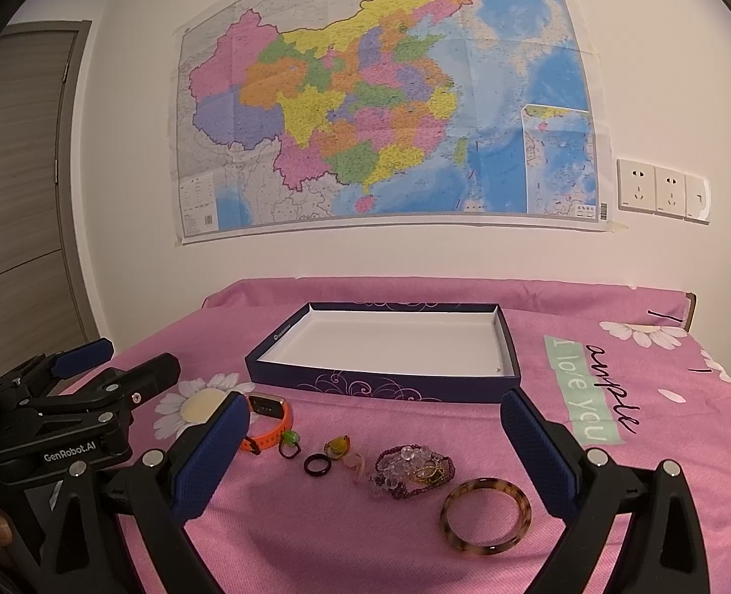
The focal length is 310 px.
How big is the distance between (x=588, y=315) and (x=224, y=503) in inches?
22.01

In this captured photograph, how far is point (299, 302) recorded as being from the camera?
60.2 cm

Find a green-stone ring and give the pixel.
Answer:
(290,442)

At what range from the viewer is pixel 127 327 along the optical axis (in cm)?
96.5

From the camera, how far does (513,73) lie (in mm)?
372

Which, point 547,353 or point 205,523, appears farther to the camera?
point 547,353

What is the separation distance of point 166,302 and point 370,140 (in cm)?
75.2

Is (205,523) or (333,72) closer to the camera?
(205,523)

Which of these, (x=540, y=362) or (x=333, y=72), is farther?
(x=333, y=72)

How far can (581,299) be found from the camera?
43.6 centimetres

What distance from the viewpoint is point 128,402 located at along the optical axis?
104 millimetres

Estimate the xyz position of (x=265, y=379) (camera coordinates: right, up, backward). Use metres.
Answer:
(-0.116, -0.095, -0.336)

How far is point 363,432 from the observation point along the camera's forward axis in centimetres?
25.7

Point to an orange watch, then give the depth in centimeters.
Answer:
(268, 419), 27.9 centimeters

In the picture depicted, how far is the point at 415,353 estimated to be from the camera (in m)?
0.38

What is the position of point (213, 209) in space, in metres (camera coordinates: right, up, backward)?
(-0.355, 0.207, -0.640)

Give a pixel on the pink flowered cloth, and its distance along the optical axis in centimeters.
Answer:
(623, 412), 20.8 centimeters

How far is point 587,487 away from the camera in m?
0.05

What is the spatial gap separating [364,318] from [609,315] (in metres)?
0.43

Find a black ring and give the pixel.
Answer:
(317,464)

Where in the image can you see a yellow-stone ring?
[338, 445]

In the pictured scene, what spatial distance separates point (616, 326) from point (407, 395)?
35.9cm

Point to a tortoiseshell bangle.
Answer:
[486,515]
